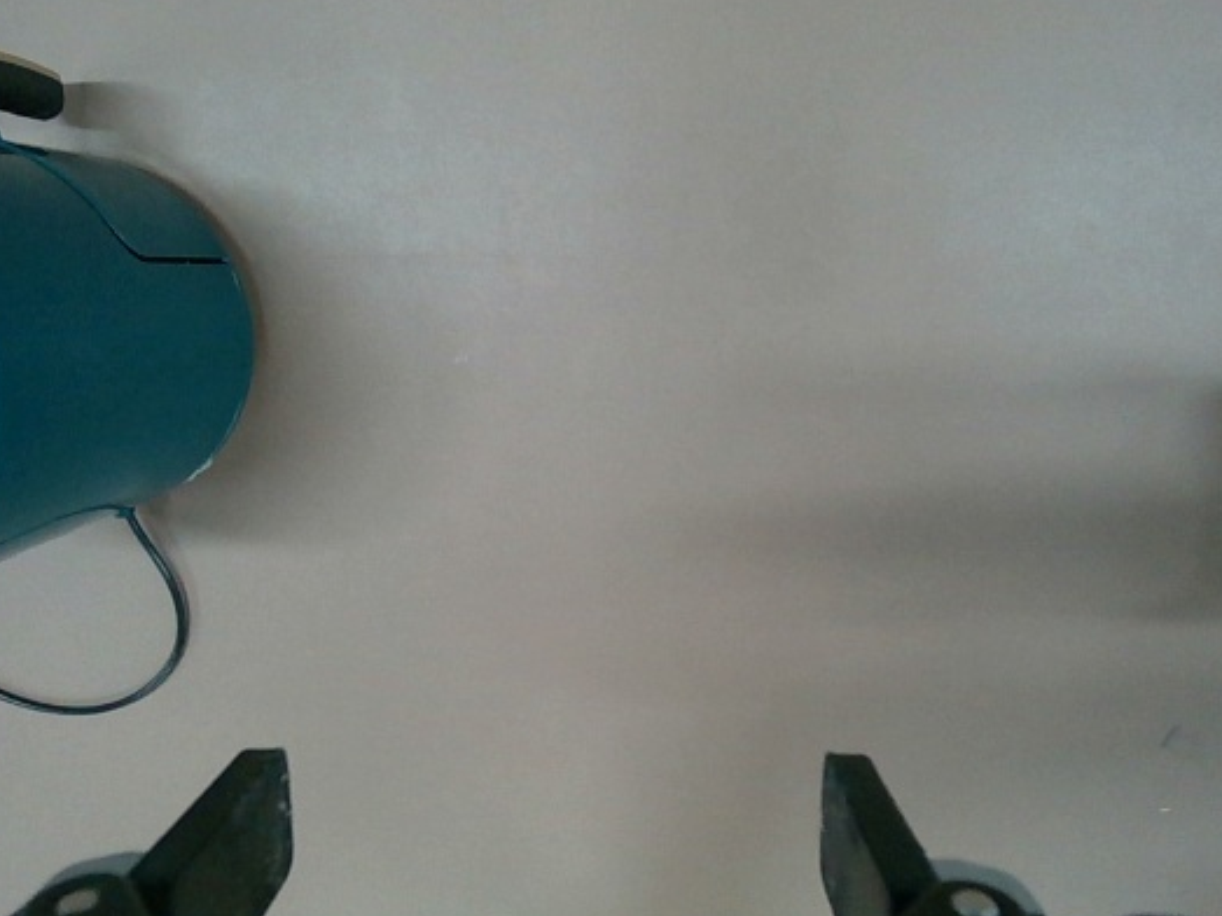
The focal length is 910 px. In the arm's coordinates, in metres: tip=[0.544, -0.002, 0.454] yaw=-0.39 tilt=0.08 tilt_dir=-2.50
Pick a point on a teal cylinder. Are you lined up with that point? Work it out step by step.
Teal cylinder: pixel (57, 356)
Spot straight below the gripper: (625, 456)
Offset right in the picture ≈ -0.246 m
Offset up in the picture ≈ 0.080 m
Picture right, in the arm's axes = (cos(yaw), sin(yaw)) = (cos(-0.39), sin(-0.39)) = (0.925, -0.380)
Picture up, in the arm's axes = (-sin(yaw), cos(yaw)) = (0.380, 0.925)
Move = offset right × picture right + offset up × picture up = -0.246 × (0.925, -0.380) + 0.080 × (0.380, 0.925) = (-0.197, 0.167) m
Target = tip + move = (0.544, -0.002) + (-0.197, 0.167) = (0.347, 0.165) m
Distance to move = √((-0.197)² + 0.167²) = 0.258 m
Lined up (within 0.02 m)? 0.258 ≥ 0.02, so no
